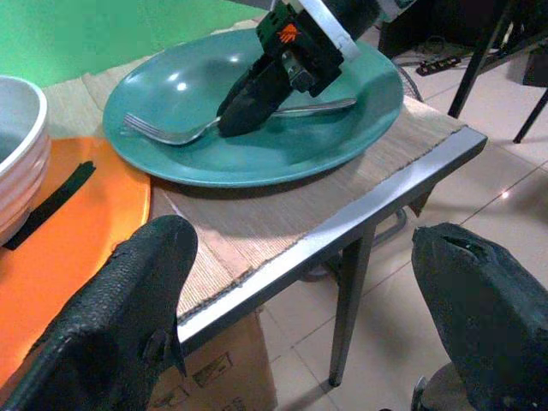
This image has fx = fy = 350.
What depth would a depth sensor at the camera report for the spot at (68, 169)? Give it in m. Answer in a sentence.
From where the picture was taken, the spot at (68, 169) is about 0.259 meters away.
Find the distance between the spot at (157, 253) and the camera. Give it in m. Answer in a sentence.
From the lens, the spot at (157, 253) is about 0.074 meters away.
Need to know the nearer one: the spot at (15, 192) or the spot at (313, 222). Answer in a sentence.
Between the spot at (15, 192) and the spot at (313, 222), the one that comes first in depth is the spot at (15, 192).
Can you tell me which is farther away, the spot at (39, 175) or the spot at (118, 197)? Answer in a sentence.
Of the pair the spot at (39, 175) and the spot at (118, 197), the one farther out is the spot at (118, 197).
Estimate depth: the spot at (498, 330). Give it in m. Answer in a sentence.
From the lens, the spot at (498, 330) is about 0.068 meters away.
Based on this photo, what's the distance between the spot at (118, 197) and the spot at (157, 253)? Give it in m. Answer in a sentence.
The segment joining the spot at (118, 197) and the spot at (157, 253) has a length of 0.184 meters.
